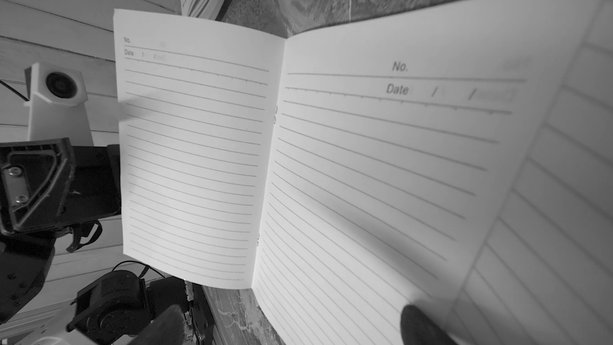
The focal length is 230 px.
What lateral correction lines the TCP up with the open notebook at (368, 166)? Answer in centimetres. 3.5 right
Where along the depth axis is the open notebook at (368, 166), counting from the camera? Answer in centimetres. 11.1
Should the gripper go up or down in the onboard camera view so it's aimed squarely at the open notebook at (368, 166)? up
